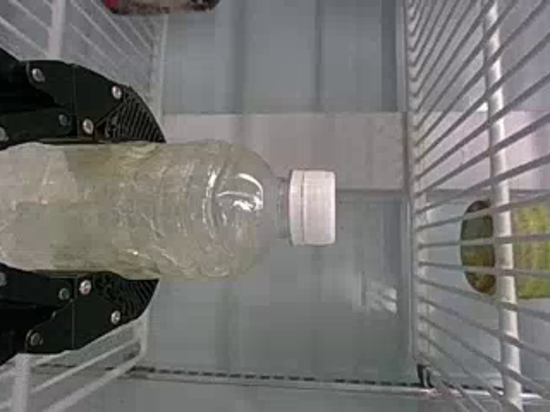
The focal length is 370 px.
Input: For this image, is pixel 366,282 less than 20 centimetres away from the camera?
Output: no
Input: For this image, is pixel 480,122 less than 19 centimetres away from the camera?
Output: no
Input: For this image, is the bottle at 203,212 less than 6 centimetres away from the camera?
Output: no
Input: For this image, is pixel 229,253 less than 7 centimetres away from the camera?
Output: no
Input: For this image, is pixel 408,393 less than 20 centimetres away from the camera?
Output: no
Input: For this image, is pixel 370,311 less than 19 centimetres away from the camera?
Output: no
